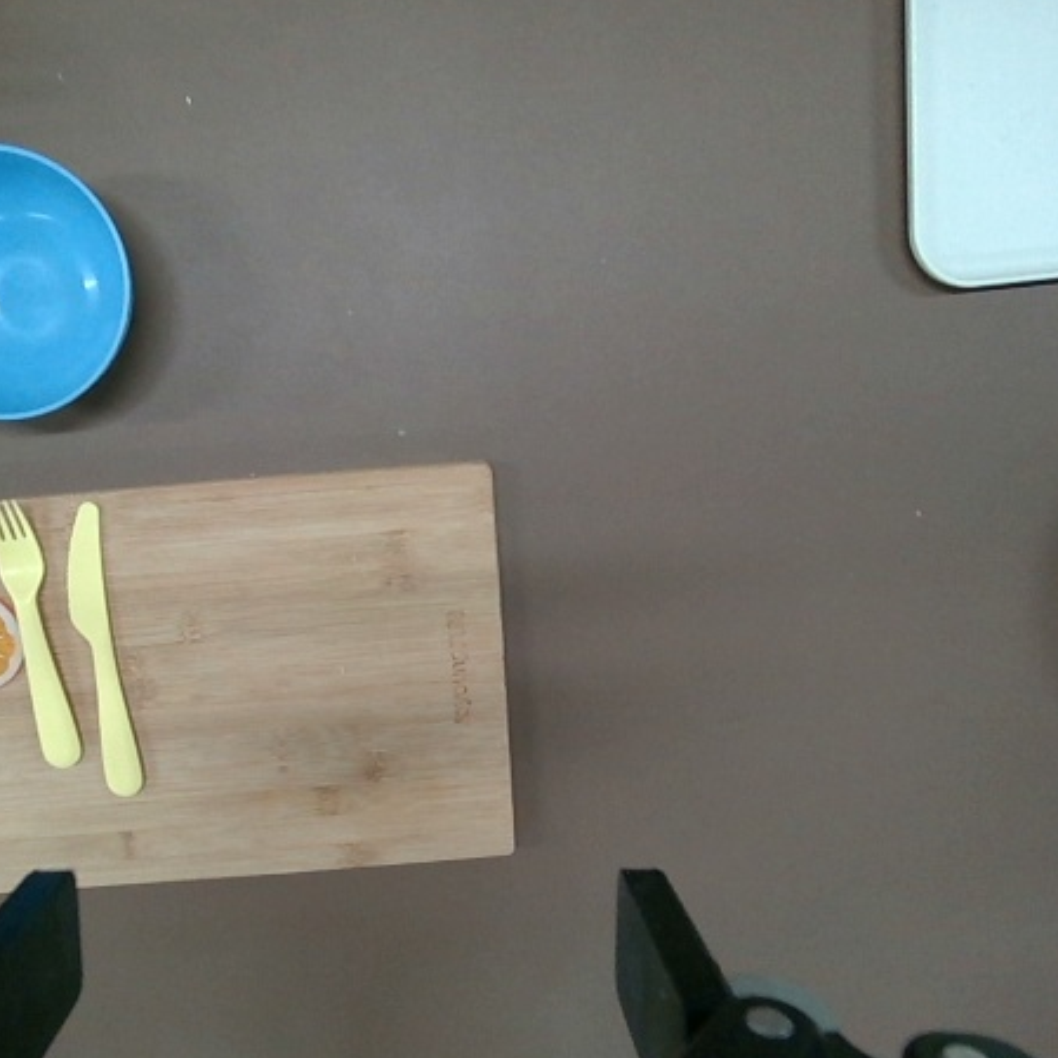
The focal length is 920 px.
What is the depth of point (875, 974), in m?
0.581
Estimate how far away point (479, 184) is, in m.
0.503
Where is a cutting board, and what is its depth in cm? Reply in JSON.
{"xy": [309, 618], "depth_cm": 52.6}
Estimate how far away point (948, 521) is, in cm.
53.5
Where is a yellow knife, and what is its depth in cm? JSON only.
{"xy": [83, 569], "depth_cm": 51.9}
